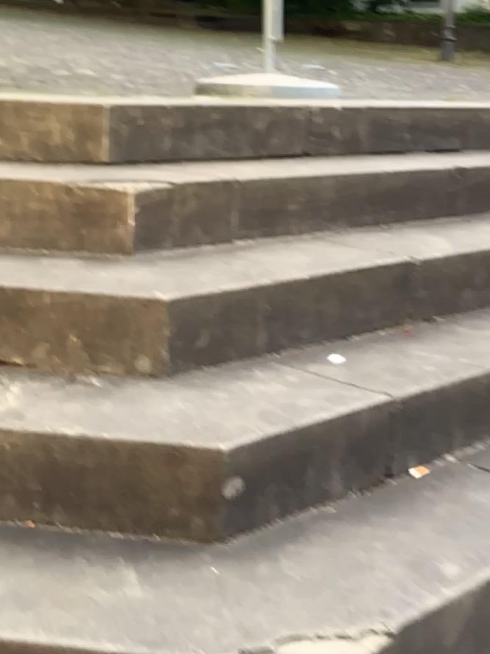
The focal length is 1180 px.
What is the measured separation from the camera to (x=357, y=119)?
338 cm

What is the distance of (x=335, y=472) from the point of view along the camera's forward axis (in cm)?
199

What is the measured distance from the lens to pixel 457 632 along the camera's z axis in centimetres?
167

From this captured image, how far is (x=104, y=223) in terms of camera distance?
8.14 ft

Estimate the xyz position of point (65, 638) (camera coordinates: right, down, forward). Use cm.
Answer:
(-22, 38, 152)

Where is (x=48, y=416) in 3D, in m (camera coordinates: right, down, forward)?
(-0.30, 0.14, 1.87)

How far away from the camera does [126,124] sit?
2.85 m

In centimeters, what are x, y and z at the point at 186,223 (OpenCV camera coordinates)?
(-13, -23, 261)

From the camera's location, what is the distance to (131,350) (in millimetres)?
2106

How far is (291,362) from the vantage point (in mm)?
2189

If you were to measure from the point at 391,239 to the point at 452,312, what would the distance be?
0.89 ft

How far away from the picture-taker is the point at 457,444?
2218mm

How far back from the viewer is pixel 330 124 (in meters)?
3.28
